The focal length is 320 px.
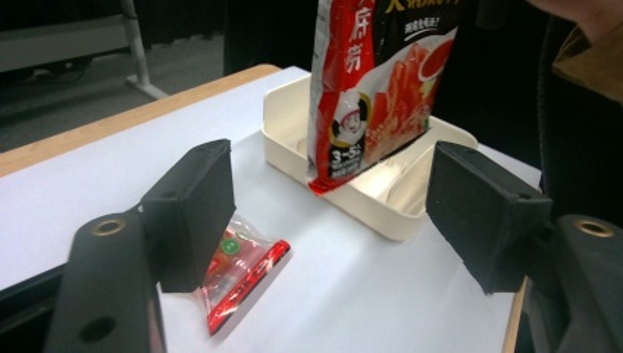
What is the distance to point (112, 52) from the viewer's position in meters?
2.065

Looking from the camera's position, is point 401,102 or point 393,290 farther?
point 393,290

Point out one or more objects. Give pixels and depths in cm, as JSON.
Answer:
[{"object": "small red sachet", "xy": [243, 268], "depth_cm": 29.2}]

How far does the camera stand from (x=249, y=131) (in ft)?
1.582

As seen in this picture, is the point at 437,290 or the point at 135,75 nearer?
the point at 437,290

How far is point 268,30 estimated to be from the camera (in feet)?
4.765

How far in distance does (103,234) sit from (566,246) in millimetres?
93

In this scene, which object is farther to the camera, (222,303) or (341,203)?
(341,203)

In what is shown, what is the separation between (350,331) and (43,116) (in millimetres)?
1867

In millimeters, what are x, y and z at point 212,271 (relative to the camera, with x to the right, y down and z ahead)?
(-86, 82, 277)

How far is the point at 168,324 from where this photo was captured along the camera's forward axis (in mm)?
256

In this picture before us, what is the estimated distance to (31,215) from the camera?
0.317m

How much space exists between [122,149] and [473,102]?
0.786 meters

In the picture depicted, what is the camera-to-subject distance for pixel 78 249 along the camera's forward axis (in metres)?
0.061

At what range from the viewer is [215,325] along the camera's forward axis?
0.249 meters

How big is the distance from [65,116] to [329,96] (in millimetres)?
1822

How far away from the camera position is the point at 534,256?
2.85 inches

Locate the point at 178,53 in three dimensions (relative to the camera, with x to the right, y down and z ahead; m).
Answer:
(-0.945, -0.877, 2.258)
